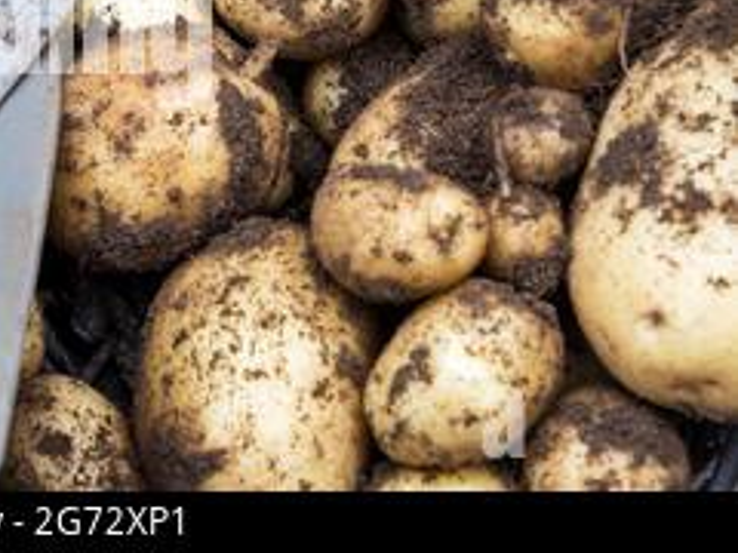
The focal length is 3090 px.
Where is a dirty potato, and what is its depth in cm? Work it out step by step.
Pixel: (253, 370)
Opposite edges: (244, 490), (262, 219)
Size in the image = √((262 - 244)² + (490 - 219)²) = 272 px
Real size ≈ 6.0 cm
Distance from the camera = focal length · real size / size in the image = 3090 · 6.0 / 272 = 68.2 cm
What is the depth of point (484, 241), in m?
0.684
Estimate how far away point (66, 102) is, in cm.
73.5
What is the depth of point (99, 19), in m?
0.758
